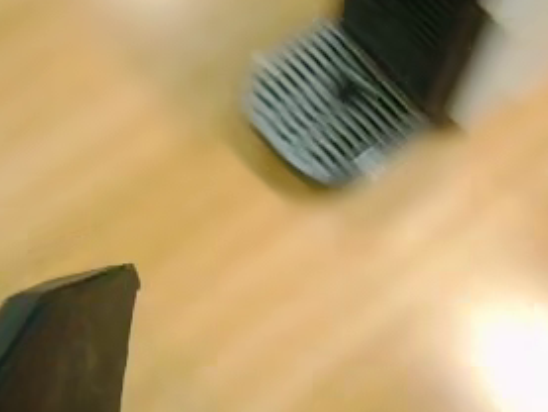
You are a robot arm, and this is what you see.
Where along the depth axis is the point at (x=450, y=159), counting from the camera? about 33.8cm
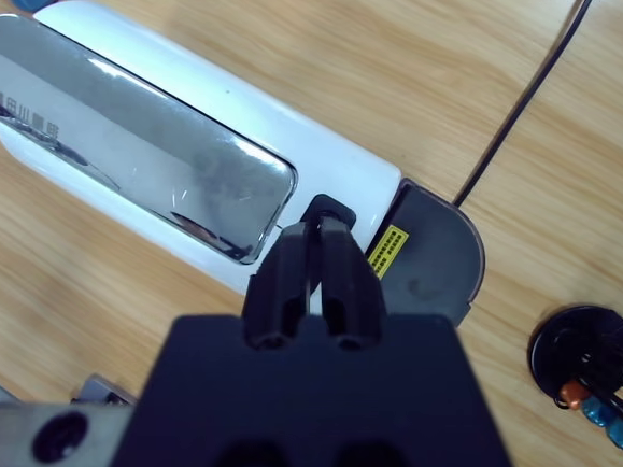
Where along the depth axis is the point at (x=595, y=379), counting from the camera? about 28.9cm
